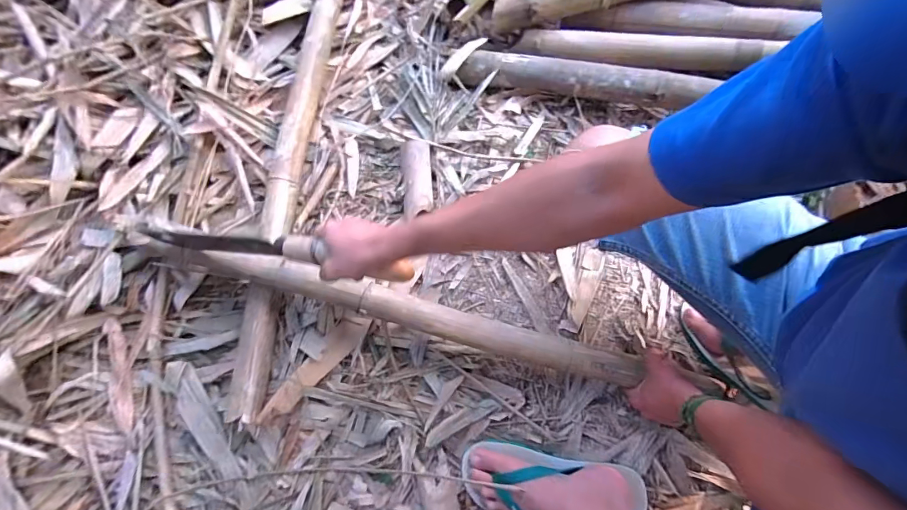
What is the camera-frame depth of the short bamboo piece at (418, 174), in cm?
77.5
